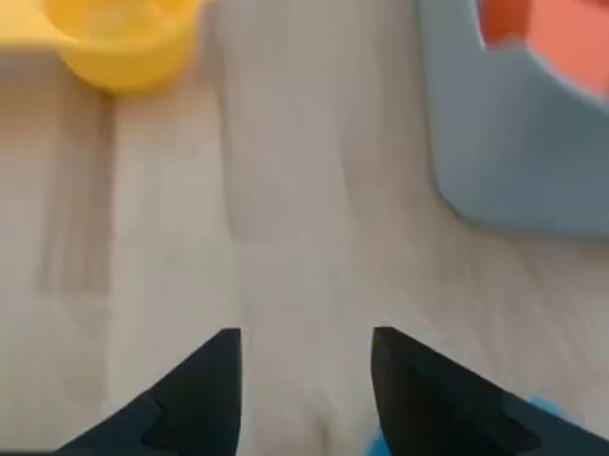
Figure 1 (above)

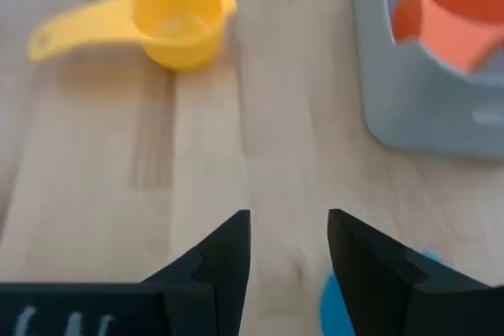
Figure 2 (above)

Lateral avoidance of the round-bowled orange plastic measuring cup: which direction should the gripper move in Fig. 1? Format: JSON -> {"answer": "right"}
